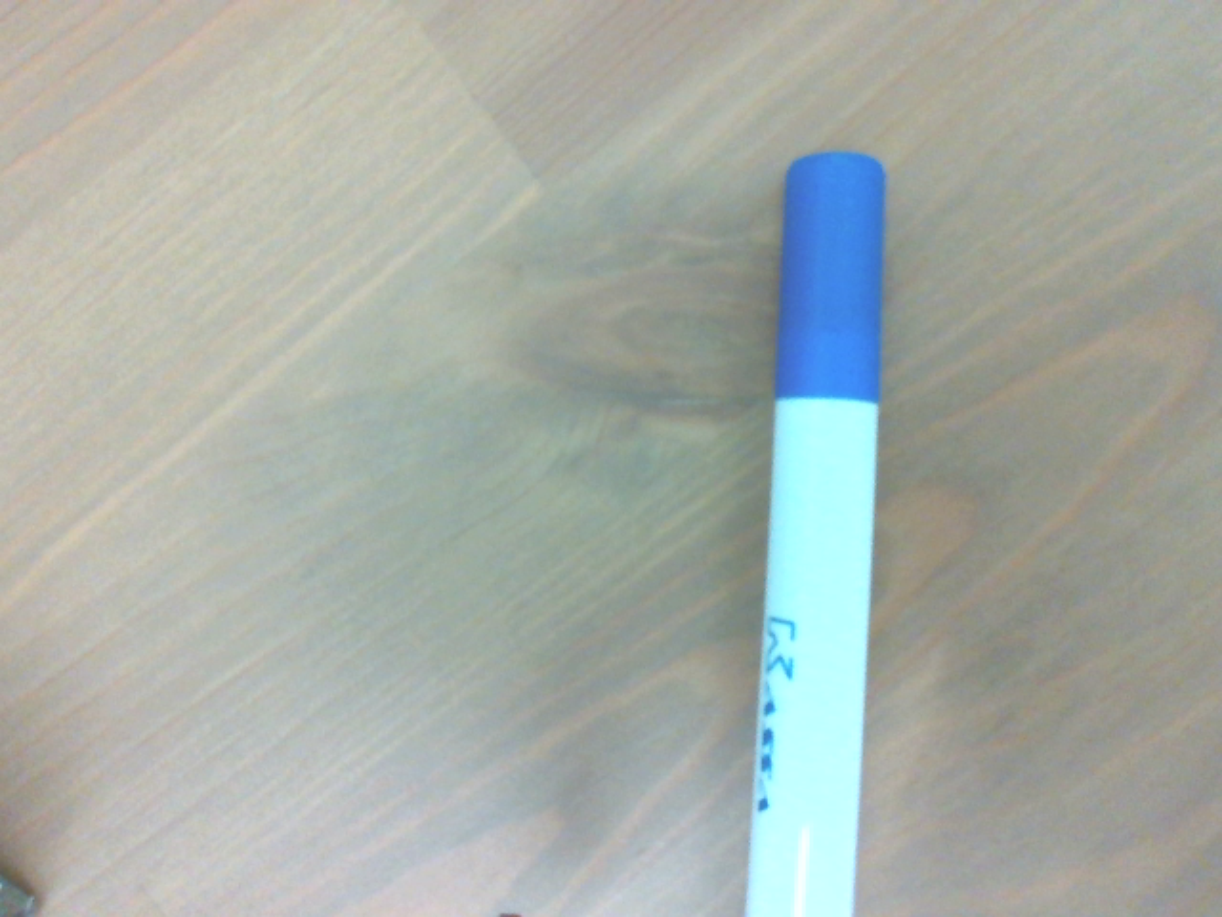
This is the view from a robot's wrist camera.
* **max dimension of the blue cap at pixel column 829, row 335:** 3.7 cm
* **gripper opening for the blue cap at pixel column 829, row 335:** 1.4 cm
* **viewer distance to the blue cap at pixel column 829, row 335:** 16.8 cm
